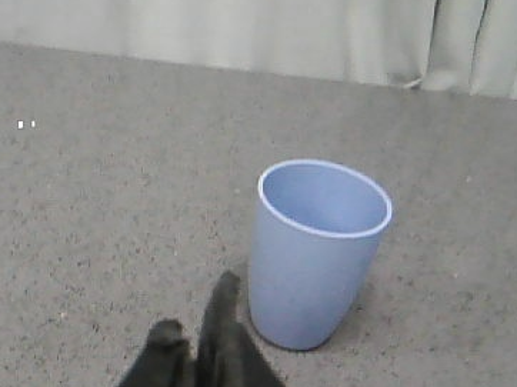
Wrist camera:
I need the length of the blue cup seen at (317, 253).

11.9 centimetres

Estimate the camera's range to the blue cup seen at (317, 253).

38.2 centimetres

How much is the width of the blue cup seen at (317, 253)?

6.9 centimetres

